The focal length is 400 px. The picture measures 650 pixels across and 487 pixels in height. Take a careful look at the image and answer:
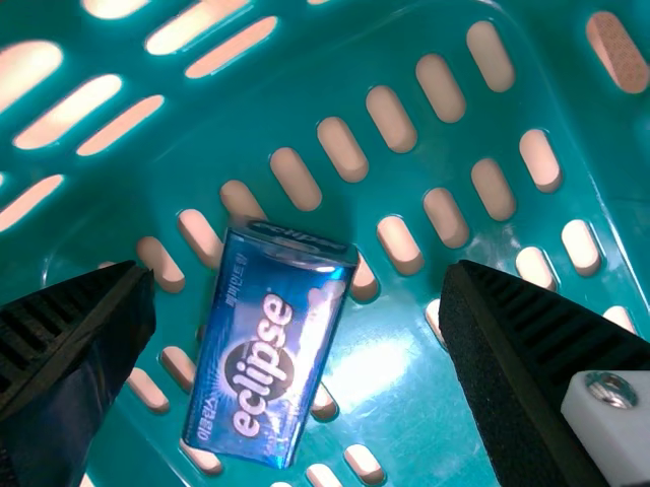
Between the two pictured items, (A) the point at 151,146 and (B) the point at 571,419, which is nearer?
(B) the point at 571,419

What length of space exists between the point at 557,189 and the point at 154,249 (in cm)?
14.0

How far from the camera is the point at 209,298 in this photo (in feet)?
0.465

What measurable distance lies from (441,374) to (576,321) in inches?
2.90

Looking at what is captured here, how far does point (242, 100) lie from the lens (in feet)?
0.410

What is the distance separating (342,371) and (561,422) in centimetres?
9.3

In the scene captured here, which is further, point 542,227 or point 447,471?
point 447,471

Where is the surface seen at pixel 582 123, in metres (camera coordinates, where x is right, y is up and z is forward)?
(0.083, 0.037, 0.127)

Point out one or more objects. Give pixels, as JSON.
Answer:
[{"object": "blue box", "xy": [266, 350]}]

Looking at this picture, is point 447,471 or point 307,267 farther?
point 447,471

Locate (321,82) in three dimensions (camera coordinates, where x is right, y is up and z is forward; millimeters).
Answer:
(-1, 49, 125)

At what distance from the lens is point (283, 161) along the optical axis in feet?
0.427

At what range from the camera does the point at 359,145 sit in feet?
0.424

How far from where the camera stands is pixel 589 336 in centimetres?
7.9

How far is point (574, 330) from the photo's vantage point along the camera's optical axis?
82 millimetres

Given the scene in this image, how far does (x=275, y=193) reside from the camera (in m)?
0.132

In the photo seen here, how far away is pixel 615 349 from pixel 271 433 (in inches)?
3.96

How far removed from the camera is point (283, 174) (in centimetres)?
13.1
